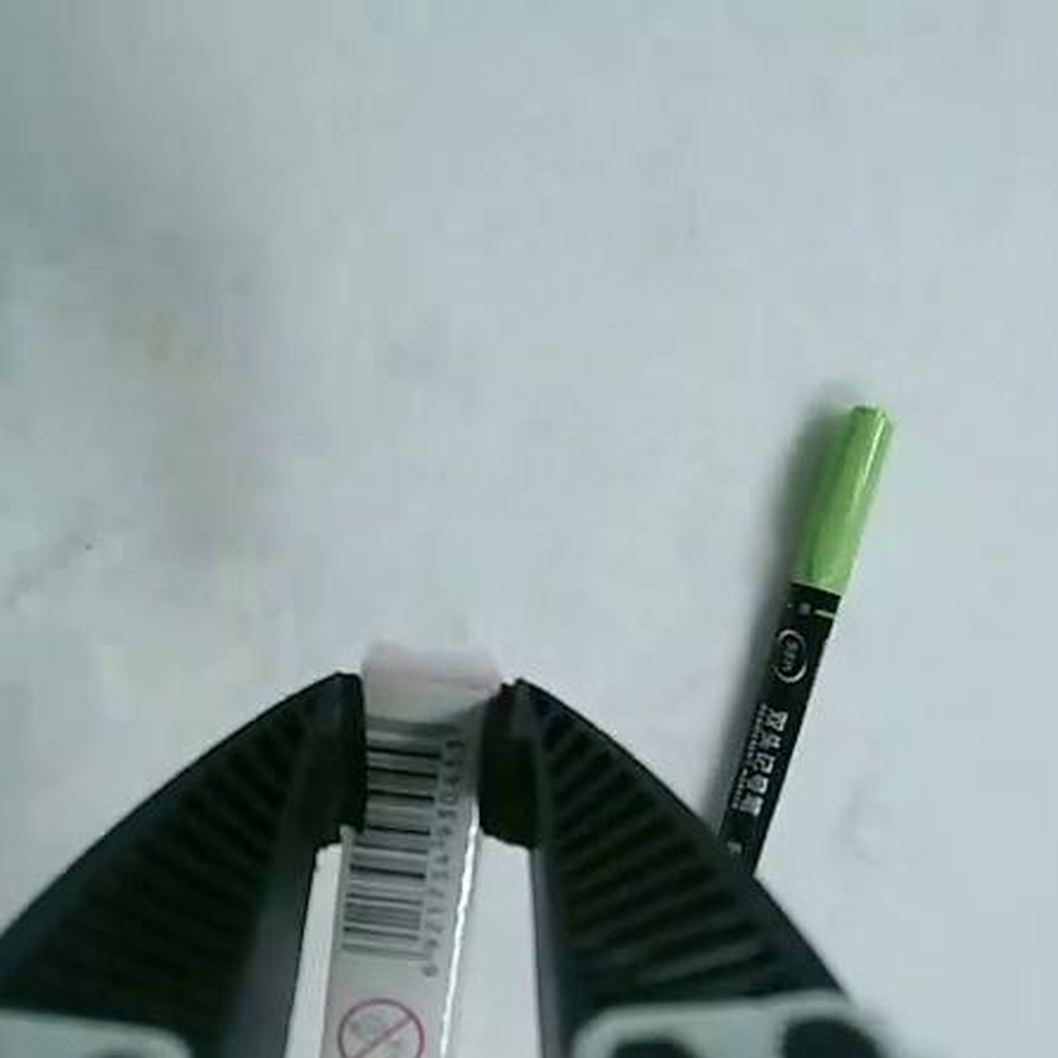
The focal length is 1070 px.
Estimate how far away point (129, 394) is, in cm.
22.8
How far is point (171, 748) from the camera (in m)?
0.232
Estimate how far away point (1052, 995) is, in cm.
26.4
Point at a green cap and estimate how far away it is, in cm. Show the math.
Position in the image: (850, 480)
Endpoints: (817, 586), (870, 408)
Size in pixels = √((870 − 817)² + (586 − 408)²) = 186 px
Actual size ≈ 4.1 cm
Depth = focal length × actual size ÷ size in pixels = 1070 × 4.1 ÷ 186 = 23.6 cm
